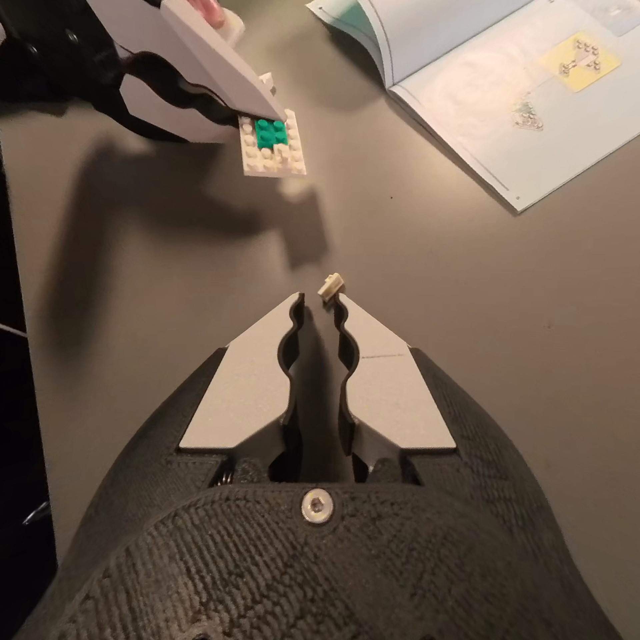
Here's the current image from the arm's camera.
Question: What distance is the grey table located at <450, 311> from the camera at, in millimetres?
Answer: 149 mm

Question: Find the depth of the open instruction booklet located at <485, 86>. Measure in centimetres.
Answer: 18.4 cm

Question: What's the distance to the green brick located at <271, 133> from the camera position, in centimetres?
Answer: 14.3 cm

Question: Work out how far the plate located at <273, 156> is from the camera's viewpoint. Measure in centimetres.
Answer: 14.1 cm

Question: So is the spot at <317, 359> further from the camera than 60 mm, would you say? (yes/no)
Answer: yes

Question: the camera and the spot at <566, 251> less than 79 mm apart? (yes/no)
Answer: no

